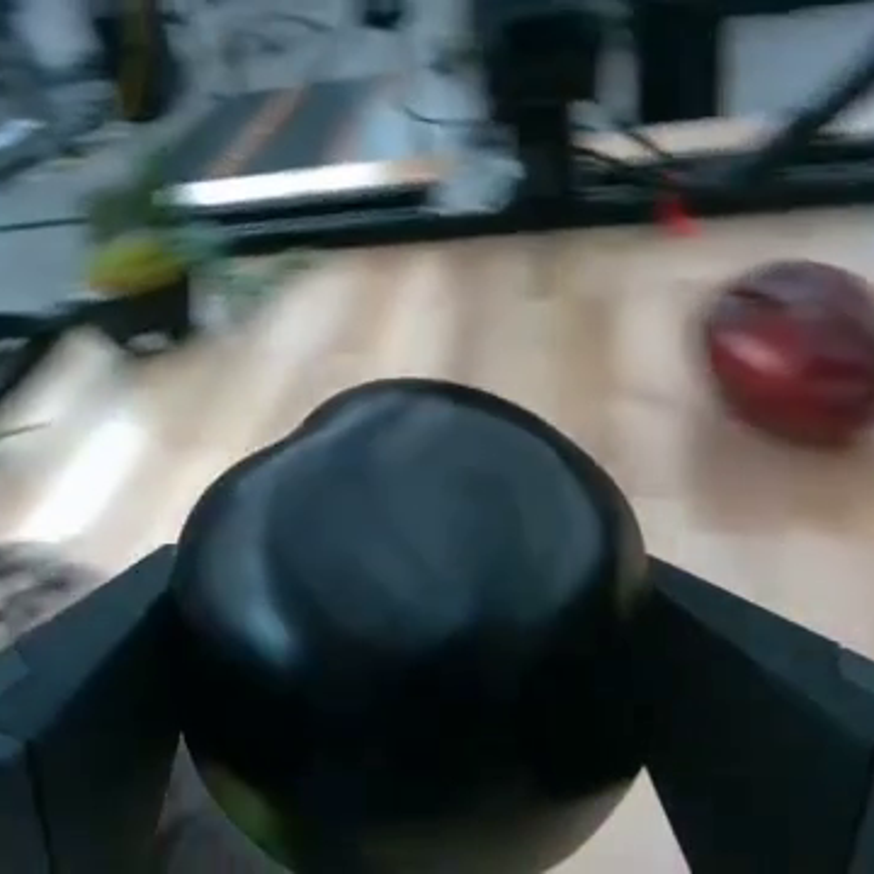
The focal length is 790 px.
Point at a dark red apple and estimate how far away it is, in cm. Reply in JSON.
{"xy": [804, 343], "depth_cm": 32.9}
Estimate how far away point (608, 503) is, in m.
0.09
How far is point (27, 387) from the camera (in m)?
0.58
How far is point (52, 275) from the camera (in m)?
2.84
